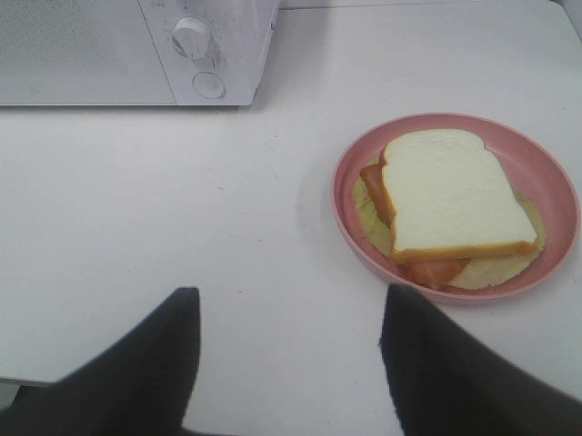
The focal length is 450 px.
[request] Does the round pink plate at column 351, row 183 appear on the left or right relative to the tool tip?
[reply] Right.
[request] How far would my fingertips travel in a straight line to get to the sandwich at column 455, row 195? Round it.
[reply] 29 cm.
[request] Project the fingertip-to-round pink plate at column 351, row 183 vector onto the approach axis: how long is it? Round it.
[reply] 31 cm.
